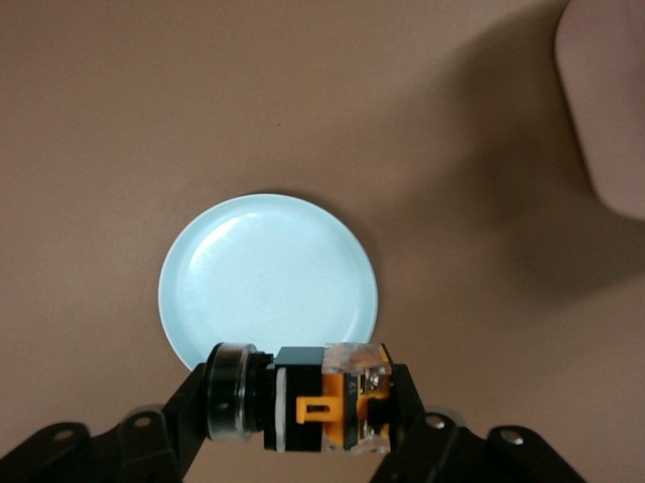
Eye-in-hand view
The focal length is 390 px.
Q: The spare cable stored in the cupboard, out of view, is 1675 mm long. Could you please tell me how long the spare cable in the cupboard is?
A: The spare cable is 1675 mm long.
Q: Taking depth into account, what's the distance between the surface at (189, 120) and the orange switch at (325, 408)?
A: approx. 27.5 centimeters
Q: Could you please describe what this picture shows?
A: A black gripper holds a small black, orange and clear device in front of a pale blue plate on a brown surface, with part of a pinkish, round-cornered object at the upper right.
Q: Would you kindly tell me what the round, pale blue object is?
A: A plate
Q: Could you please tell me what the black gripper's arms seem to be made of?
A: Black plastic or metal
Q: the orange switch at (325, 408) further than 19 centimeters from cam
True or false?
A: false
